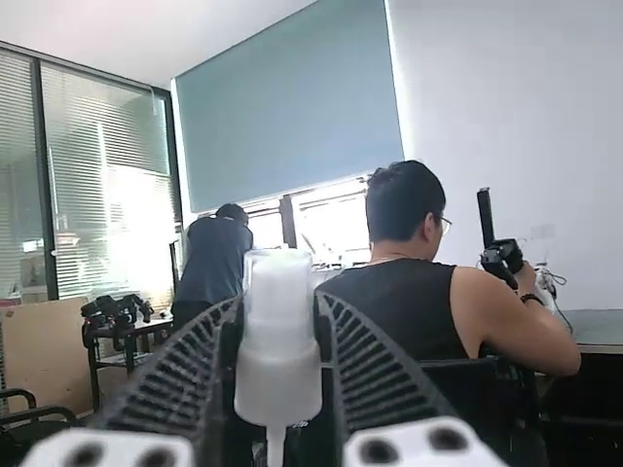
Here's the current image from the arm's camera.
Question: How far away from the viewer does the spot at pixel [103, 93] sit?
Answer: 10.8 feet.

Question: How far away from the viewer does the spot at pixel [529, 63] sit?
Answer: 6.2 feet.

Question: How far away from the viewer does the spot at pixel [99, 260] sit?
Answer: 10.1 feet.

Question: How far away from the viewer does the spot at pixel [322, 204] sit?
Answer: 9.0 feet.

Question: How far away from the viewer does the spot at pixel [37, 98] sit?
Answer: 9.7 feet.

